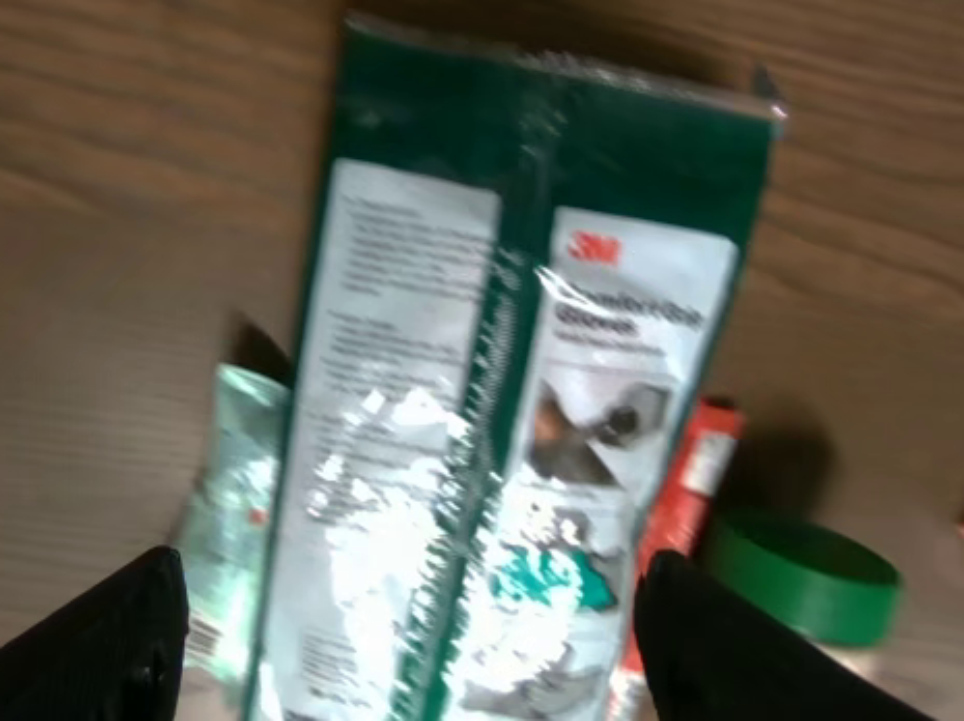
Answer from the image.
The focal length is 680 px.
Imagine looking back at the camera from the far side of the scene. Would the green package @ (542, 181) be on your right or left compared to the green-lidded jar?
=> right
Which way, left or right, should the robot turn its wrist to bring the green-lidded jar to the middle of the picture?
=> right
Discarding the one that sits higher in the picture, which of the green-lidded jar or the green package is kept?
=> the green-lidded jar
